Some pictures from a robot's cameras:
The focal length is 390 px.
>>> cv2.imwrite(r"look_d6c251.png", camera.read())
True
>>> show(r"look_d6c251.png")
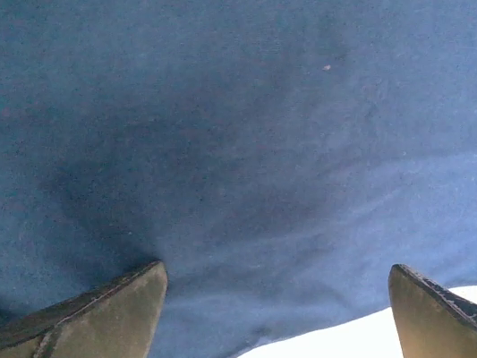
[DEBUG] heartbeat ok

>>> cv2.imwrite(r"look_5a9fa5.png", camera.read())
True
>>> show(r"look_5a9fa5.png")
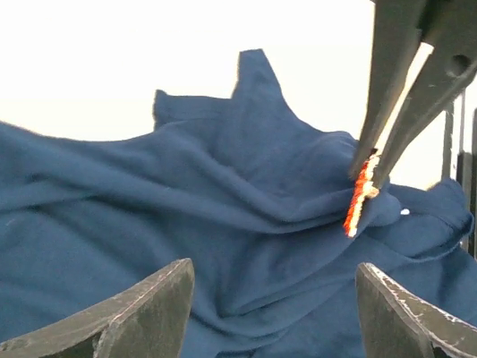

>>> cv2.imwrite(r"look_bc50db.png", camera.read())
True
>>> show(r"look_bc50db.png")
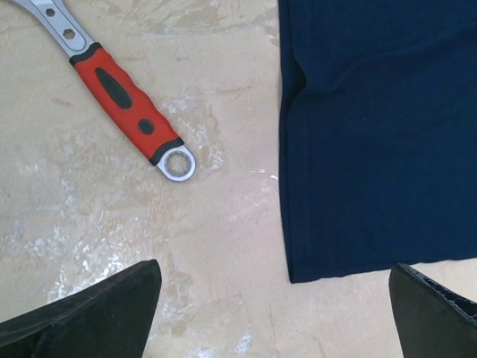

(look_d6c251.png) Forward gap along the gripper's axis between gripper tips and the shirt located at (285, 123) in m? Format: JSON {"result_m": 0.03}
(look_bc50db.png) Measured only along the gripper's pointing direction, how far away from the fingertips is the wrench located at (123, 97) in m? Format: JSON {"result_m": 0.20}
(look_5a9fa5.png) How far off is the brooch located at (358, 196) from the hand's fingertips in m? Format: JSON {"result_m": 0.07}
